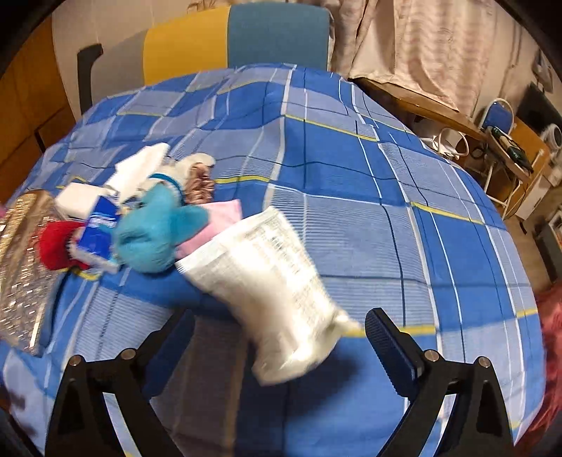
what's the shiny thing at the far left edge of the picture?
a crinkled metallic object
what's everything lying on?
it's all lying on a blue checked cover with white and yellow lines.
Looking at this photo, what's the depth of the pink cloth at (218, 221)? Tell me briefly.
Its depth is about 15.4 cm.
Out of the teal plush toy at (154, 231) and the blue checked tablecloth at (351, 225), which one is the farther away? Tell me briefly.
The blue checked tablecloth, by depth.
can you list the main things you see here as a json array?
["white plastic-looking bag", "teal soft toy", "blue-and-white packet", "pink cloth", "red fuzzy item", "crinkled metallic object", "blue checked cover", "wooden side table", "black gripper fingers"]
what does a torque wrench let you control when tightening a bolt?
how much torque is applied
